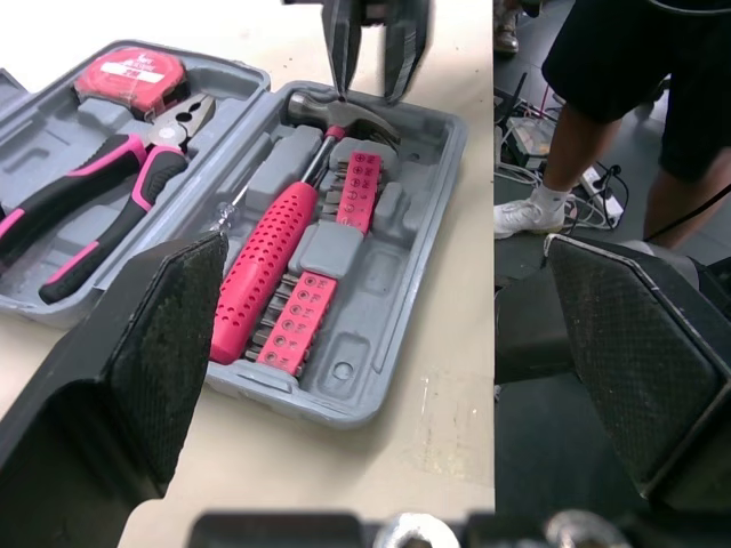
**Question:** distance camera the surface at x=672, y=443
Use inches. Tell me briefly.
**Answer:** The z-distance from the camera to the surface at x=672, y=443 is 2.4 in.

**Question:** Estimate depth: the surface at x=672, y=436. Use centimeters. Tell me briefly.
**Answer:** Seen from the camera, the surface at x=672, y=436 lies at a depth of 6.1 cm.

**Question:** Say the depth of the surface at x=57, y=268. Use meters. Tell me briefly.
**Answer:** The camera is separated from the surface at x=57, y=268 by 0.209 m.

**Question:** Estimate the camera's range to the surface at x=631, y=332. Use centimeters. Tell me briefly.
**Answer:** The surface at x=631, y=332 appears at a camera distance of 7.0 cm.

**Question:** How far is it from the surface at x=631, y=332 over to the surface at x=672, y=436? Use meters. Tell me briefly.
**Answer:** The distance separating the surface at x=631, y=332 and the surface at x=672, y=436 is roughly 0.016 m.

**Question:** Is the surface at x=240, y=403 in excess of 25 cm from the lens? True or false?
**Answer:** false

